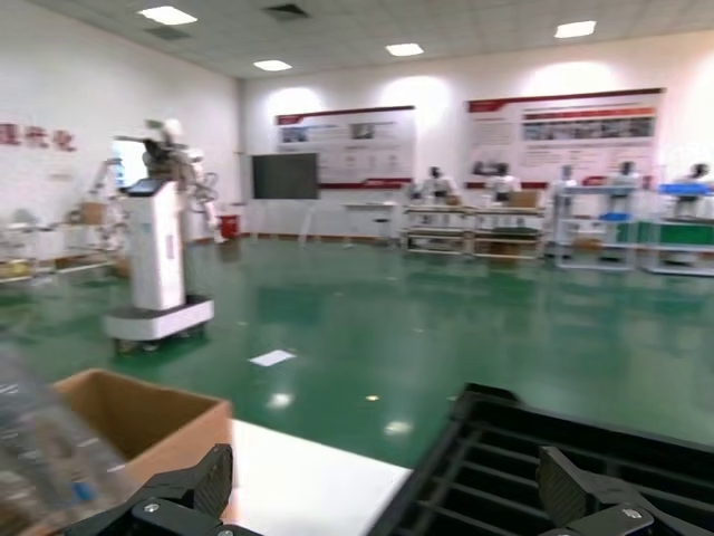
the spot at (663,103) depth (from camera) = 5.7 meters
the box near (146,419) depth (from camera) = 0.6 meters
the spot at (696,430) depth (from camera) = 2.0 meters
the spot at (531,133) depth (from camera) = 6.4 meters
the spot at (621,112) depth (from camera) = 5.9 meters
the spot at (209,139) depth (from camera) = 7.7 meters
